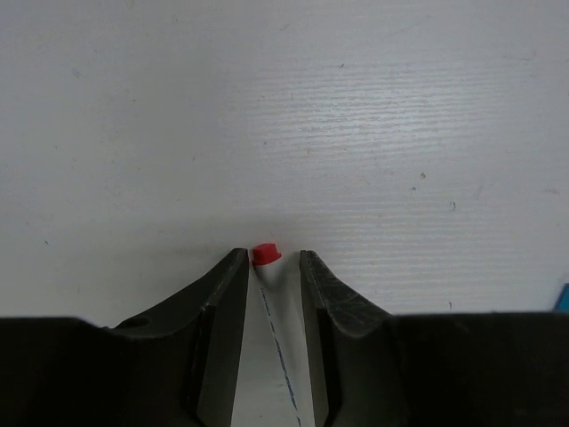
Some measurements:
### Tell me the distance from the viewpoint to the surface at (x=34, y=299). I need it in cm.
Its depth is about 15.2 centimetres.

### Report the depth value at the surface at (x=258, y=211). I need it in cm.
Maybe 14.8 centimetres.

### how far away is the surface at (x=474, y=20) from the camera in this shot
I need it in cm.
About 14.2 centimetres.

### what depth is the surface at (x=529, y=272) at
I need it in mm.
Estimated at 150 millimetres.

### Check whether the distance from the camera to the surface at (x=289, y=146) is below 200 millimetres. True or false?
true

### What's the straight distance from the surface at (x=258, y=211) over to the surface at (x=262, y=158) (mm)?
Approximately 22 millimetres.

